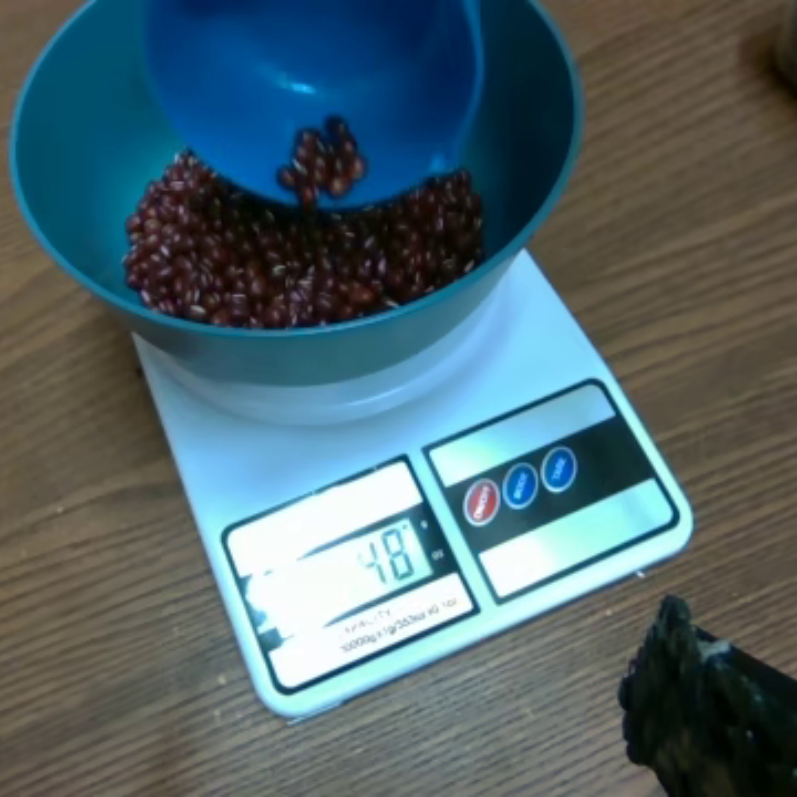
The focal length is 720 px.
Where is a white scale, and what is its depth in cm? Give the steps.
Location: (428, 497)
Opposite edges: (201, 535), (618, 385)
Size in pixels = √((618 − 201)² + (535 − 385)²) = 443 px
Physical size ≈ 15.1 cm
Depth = focal length × physical size / size in pixels = 720 × 15.1 / 443 = 24.5 cm
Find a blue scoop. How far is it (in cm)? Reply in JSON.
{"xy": [262, 65], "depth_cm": 21.9}
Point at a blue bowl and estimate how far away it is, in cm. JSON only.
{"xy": [94, 145], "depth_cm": 24.9}
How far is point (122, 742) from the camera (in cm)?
22.8
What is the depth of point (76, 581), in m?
0.253
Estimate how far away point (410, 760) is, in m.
0.219
